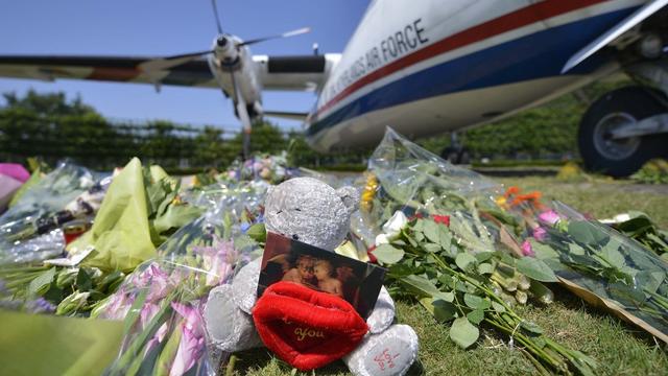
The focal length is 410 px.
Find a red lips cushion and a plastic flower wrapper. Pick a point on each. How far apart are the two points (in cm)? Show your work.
Red lips cushion: pixel (307, 325), depth: about 45.7 cm
Plastic flower wrapper: pixel (432, 195), depth: about 74.5 cm
Offset across the image: about 25.3 cm
Depth offset = 74.5 - 45.7 = 28.8 cm
Distance = sqrt(offset across the image^2 + depth offset^2) = sqrt(25.3^2 + 28.8^2) = 38.3 cm
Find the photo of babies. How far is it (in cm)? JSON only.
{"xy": [320, 272], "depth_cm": 46.5}
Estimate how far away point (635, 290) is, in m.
0.506
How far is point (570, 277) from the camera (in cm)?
56.1
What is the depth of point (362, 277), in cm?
46.6
